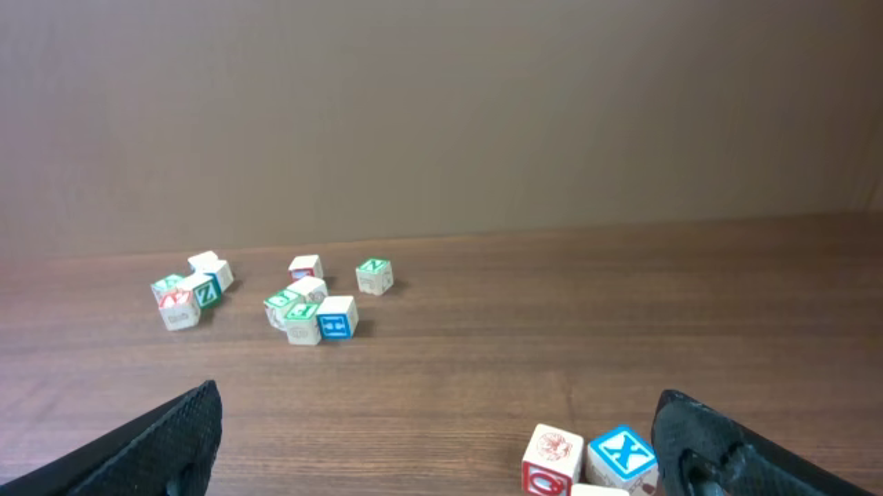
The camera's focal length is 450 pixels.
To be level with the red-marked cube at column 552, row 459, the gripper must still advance 11.4 cm.
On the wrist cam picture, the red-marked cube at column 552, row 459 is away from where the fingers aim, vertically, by 15.0 cm down.
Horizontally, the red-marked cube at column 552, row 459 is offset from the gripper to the right.
